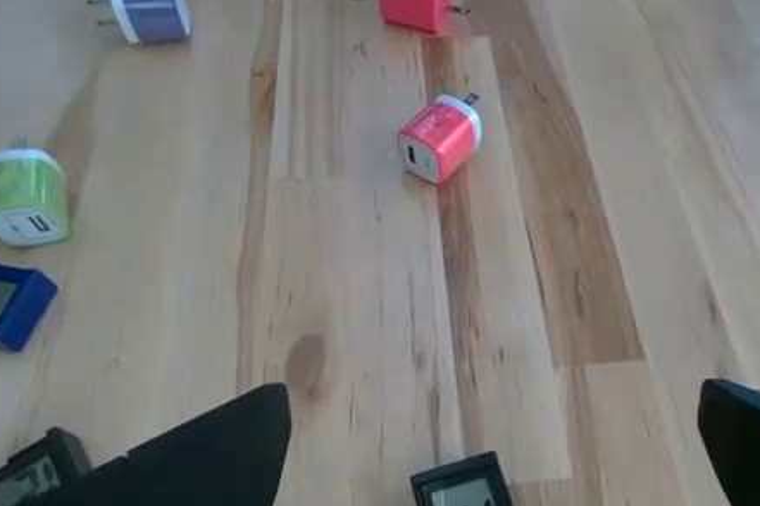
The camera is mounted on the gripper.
If you scanned the image starting at its right edge, which would you reach last, the pink charger plug located at (438, 138) or the green charger plug located at (26, 195)? The green charger plug.
Horizontally speaking, is the pink charger plug located at (438, 138) between the green charger plug located at (26, 195) and the left edge of the image? No.
